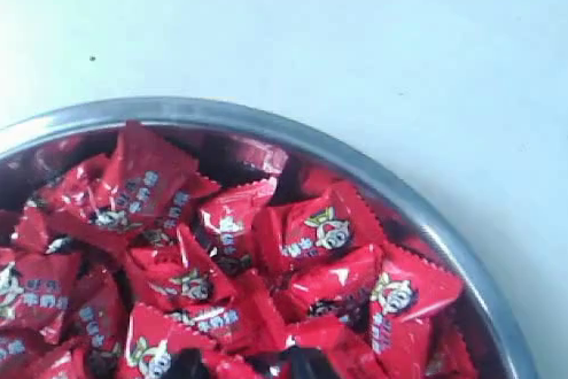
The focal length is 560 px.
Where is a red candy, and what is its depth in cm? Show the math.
Pixel: (227, 215)
Opposite edges: (234, 187), (254, 254)
Apparent span = √((254 − 234)² + (254 − 187)²) = 70 px
Physical span ≈ 2.4 cm
Depth = focal length × physical span / apparent span = 560 × 2.4 / 70 = 19.2 cm
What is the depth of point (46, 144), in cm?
17.5
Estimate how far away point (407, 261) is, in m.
0.175
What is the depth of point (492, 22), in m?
0.202
